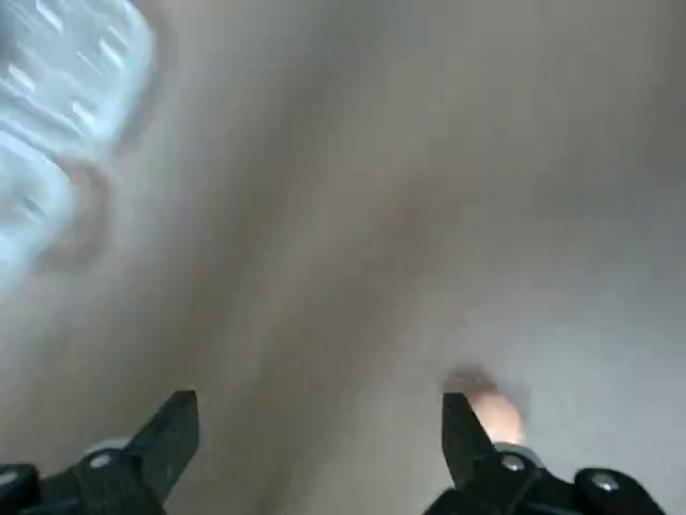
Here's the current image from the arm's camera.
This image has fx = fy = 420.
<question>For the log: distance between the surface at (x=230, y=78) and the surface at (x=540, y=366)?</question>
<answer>312 mm</answer>
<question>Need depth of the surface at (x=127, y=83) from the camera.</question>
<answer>277 mm</answer>
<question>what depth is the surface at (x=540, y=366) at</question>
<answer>322 mm</answer>
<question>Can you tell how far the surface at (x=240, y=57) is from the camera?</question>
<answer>281 mm</answer>
